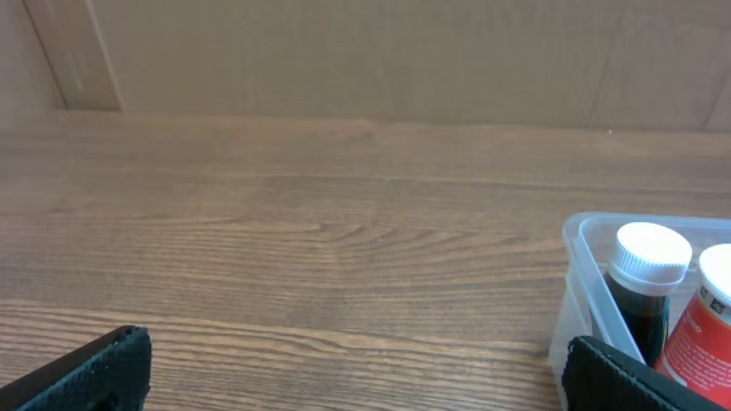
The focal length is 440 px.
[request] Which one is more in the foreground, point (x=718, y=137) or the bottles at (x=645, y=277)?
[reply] the bottles at (x=645, y=277)
